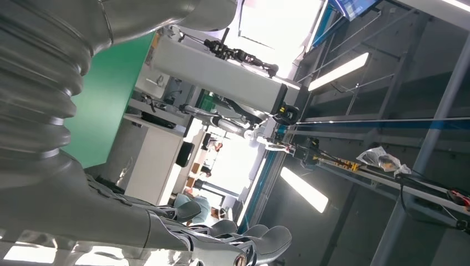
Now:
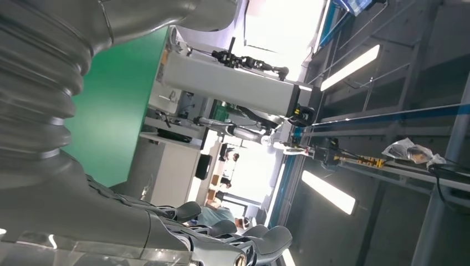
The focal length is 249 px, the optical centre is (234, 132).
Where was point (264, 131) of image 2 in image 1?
[248, 125]
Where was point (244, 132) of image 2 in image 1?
[228, 124]
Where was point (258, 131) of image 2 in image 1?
[243, 124]
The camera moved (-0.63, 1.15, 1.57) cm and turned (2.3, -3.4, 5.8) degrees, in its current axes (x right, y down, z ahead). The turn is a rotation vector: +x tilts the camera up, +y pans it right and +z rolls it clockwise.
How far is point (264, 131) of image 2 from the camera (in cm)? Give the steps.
In image 1: (248, 125)
Lens distortion: small
With the camera's turn undone = (248, 125) rotated by (-2.3, 3.4, -5.8) degrees = (263, 133)
Parallax in y = 133 - 131 = 2 px, too small to triangulate
Depth ~ 136.8 cm
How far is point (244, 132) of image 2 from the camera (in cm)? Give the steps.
In image 1: (228, 124)
Lens distortion: small
With the camera's turn undone = (228, 124) rotated by (-2.3, 3.4, -5.8) degrees = (242, 134)
Parallax in x = 242 - 244 = -2 px, too small to triangulate
Depth ~ 135.5 cm
